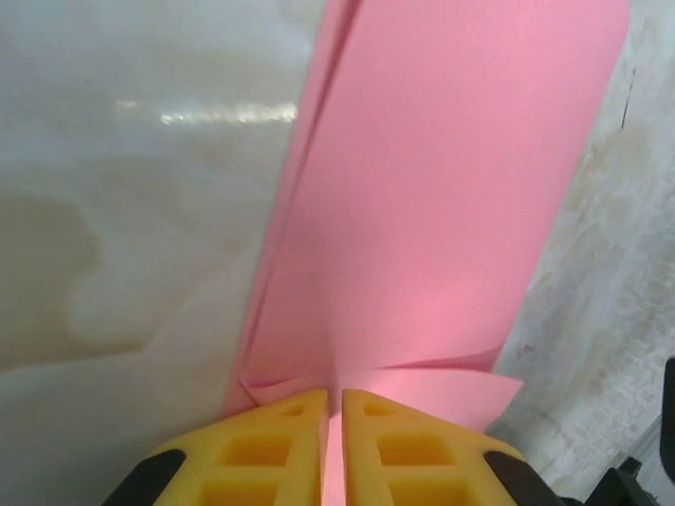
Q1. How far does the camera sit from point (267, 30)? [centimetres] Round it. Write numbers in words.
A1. six centimetres

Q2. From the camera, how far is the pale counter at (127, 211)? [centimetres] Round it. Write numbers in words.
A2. six centimetres

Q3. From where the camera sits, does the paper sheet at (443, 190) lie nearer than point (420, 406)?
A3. yes

